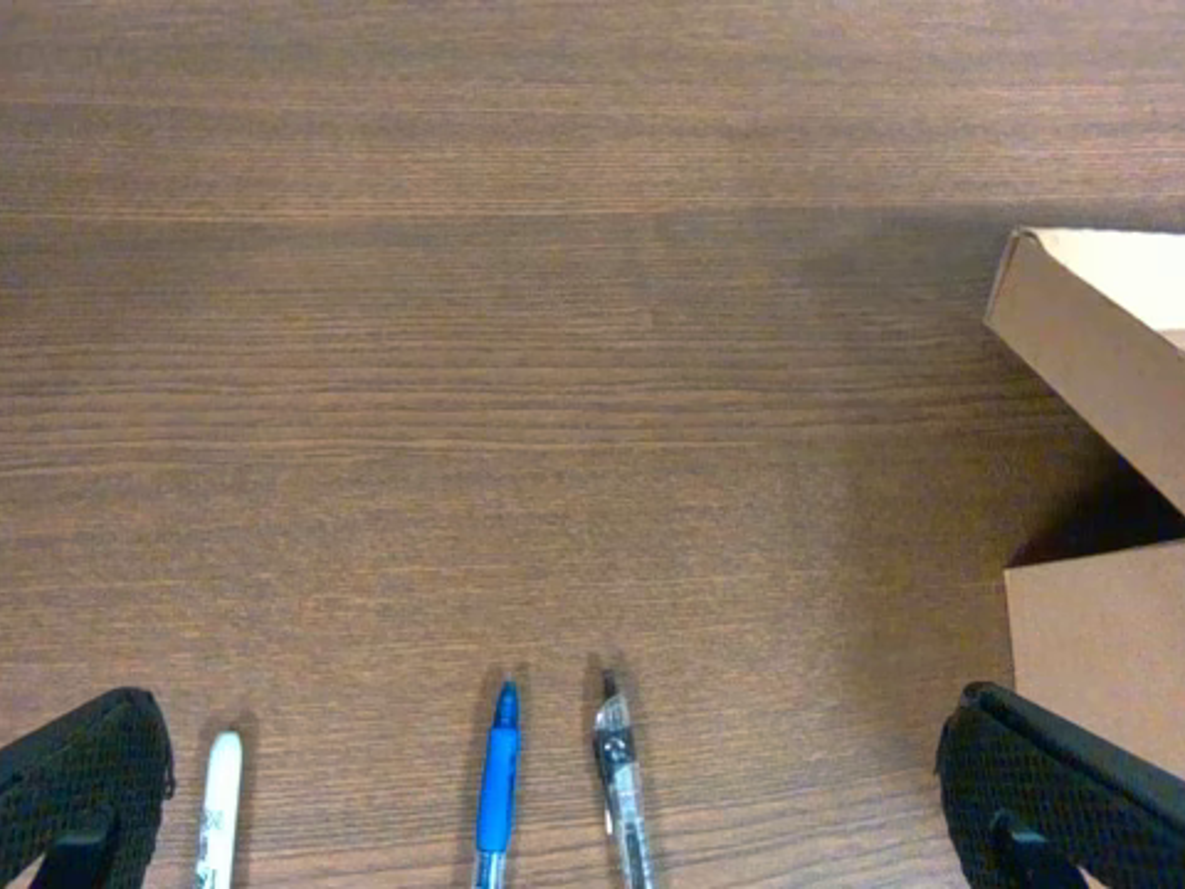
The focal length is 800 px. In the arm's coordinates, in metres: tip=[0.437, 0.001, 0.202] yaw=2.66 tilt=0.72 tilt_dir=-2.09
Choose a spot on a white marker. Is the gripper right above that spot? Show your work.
White marker: at (223, 791)
Spot straight below the gripper: (545, 684)
Offset right in the image ≈ -0.112 m
Offset up in the image ≈ -0.037 m
Image right, in the arm's axes = (cos(yaw), sin(yaw)) = (cos(2.66), sin(2.66)) = (-0.886, 0.463)
Image up, in the arm's axes = (-sin(yaw), cos(yaw)) = (-0.463, -0.886)
Move = offset right × image right + offset up × image up = -0.112 × (-0.886, 0.463) + (-0.037) × (-0.463, -0.886) = (0.116, -0.019) m
Goal = tip + move = (0.437, 0.001) + (0.116, -0.019) = (0.553, -0.018) m
Distance to move = √(0.116² + (-0.019)²) = 0.118 m
Lined up (within 0.02 m)? 0.118 ≥ 0.02, so no
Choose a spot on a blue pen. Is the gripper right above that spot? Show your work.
Blue pen: at (497, 801)
Spot straight below the gripper: (545, 684)
Offset right in the image ≈ -0.017 m
Offset up in the image ≈ -0.039 m
Image right, in the arm's axes = (cos(yaw), sin(yaw)) = (cos(2.66), sin(2.66)) = (-0.886, 0.463)
Image up, in the arm's axes = (-sin(yaw), cos(yaw)) = (-0.463, -0.886)
Move = offset right × image right + offset up × image up = -0.017 × (-0.886, 0.463) + (-0.039) × (-0.463, -0.886) = (0.033, 0.027) m
Goal = tip + move = (0.437, 0.001) + (0.033, 0.027) = (0.470, 0.028) m
Distance to move = √(0.033² + 0.027²) = 0.043 m
Lined up (within 0.02 m)? 0.043 ≥ 0.02, so no
